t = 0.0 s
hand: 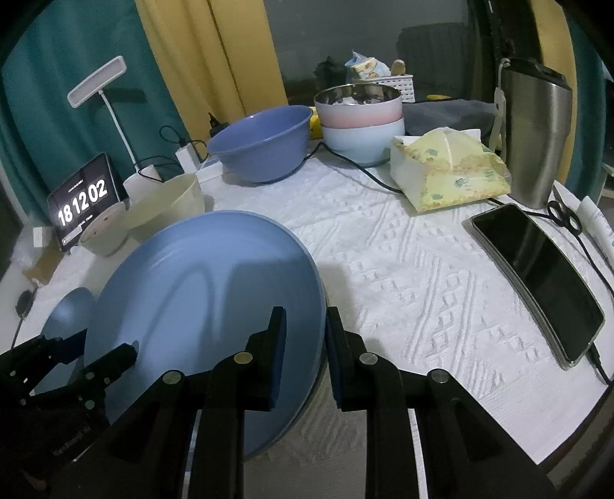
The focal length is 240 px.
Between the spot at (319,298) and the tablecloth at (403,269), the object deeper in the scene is the tablecloth at (403,269).
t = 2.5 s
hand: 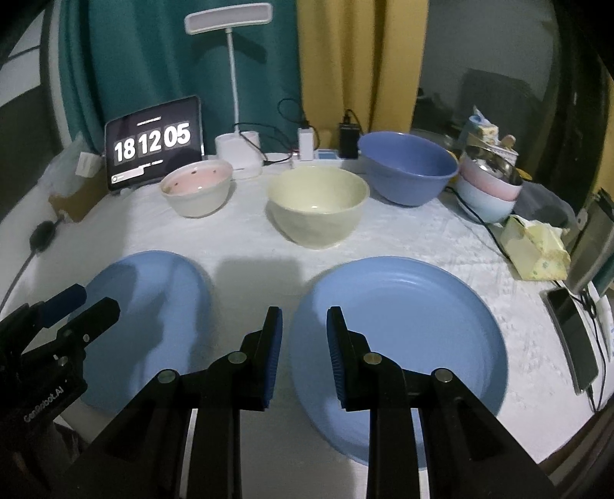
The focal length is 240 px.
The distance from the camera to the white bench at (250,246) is 0.29 meters.
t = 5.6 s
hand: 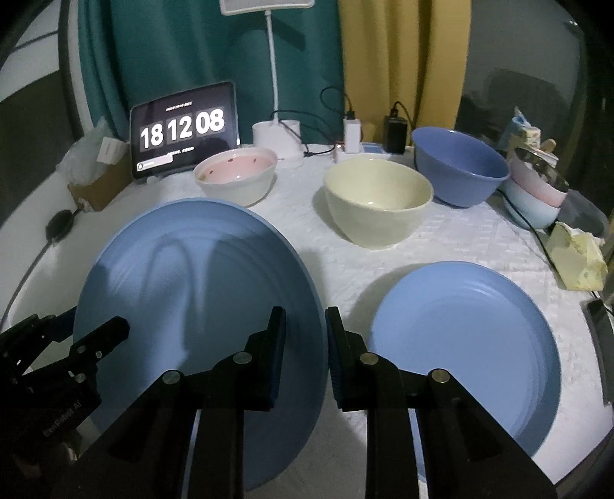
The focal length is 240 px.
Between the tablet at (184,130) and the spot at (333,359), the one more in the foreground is the spot at (333,359).
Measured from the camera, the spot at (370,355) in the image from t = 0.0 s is 0.08 meters away.
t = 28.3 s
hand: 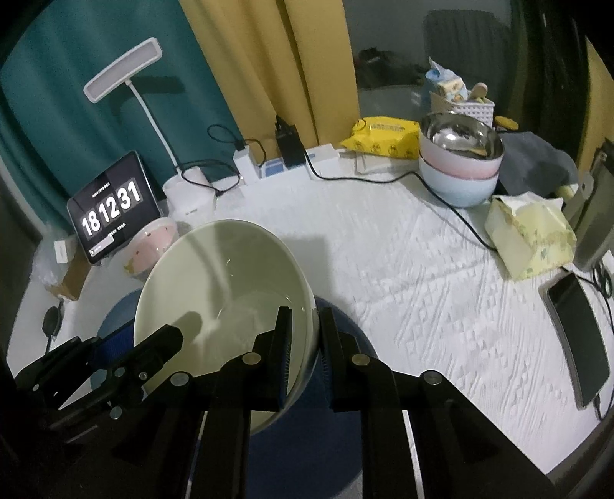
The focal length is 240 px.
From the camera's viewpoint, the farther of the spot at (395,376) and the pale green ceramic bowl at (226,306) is the pale green ceramic bowl at (226,306).
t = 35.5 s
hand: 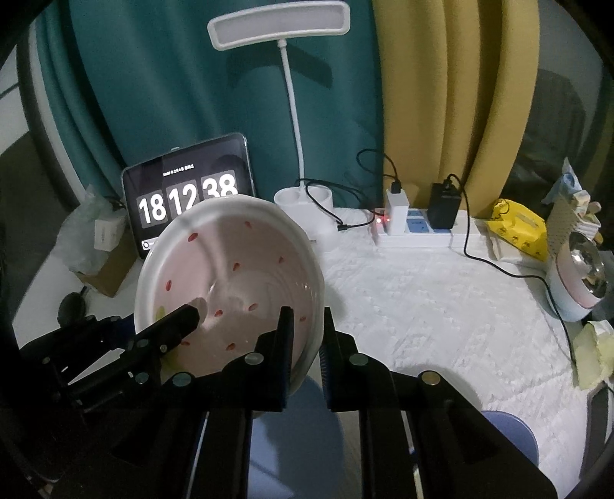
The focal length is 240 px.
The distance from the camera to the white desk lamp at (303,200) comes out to 0.35 meters.
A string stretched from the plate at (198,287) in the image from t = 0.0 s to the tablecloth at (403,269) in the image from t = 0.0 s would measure 0.16 meters.
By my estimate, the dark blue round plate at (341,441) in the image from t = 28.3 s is 0.15 meters from the camera.
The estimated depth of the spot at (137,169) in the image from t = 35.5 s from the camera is 0.33 meters.
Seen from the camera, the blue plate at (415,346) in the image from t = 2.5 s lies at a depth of 0.18 meters.
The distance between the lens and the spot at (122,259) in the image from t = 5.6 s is 0.15 meters.
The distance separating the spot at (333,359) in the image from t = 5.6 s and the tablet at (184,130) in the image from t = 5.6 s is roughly 0.49 meters.
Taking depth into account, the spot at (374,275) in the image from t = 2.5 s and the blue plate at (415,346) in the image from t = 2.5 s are 0.08 meters apart.
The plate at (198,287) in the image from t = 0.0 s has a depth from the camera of 0.17 meters.
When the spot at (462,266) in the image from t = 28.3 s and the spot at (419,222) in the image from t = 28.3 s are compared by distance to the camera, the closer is the spot at (462,266) in the image from t = 28.3 s.
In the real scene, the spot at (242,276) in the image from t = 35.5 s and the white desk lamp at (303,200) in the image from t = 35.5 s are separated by 0.22 meters, point to point.
